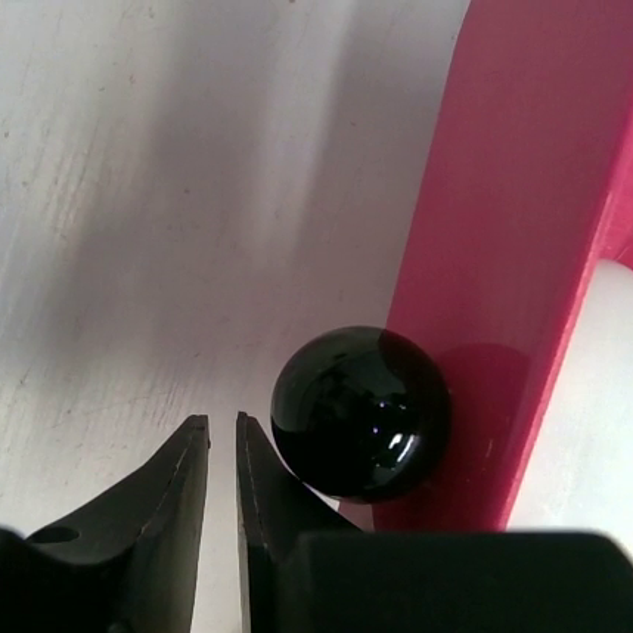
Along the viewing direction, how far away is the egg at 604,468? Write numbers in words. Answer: four inches
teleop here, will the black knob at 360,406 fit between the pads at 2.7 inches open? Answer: yes
